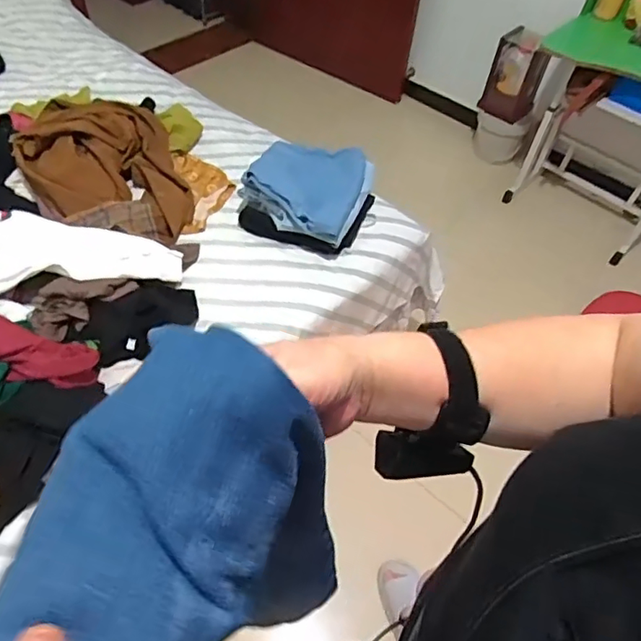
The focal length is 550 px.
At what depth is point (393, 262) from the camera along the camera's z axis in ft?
4.306

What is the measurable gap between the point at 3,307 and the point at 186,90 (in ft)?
3.078

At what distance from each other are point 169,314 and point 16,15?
1509 millimetres

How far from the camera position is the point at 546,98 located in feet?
7.174

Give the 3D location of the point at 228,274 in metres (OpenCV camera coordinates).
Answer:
(-0.204, -0.102, 1.207)

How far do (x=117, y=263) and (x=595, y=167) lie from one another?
2131 mm

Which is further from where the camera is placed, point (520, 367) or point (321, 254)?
point (321, 254)

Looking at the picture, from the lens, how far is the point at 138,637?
235 mm

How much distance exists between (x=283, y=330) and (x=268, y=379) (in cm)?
86.4

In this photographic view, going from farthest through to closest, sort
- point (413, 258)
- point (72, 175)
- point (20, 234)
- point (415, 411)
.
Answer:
point (413, 258) → point (72, 175) → point (20, 234) → point (415, 411)

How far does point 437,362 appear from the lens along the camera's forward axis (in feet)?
1.158

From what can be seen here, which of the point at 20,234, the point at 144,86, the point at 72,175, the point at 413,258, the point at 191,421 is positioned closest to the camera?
the point at 191,421

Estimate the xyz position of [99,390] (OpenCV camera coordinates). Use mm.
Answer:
(-407, 130, 1005)

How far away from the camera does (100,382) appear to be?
3.304 feet

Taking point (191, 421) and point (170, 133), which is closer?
point (191, 421)

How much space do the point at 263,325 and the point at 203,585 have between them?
89.1 centimetres

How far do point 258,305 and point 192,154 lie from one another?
0.537 metres

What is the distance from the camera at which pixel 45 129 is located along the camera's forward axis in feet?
4.191

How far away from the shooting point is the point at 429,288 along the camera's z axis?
1508mm

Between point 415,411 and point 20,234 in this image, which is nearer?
point 415,411

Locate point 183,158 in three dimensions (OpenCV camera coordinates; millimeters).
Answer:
(-359, -425, 1426)

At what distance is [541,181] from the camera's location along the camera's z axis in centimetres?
250.4

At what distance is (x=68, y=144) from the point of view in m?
1.223
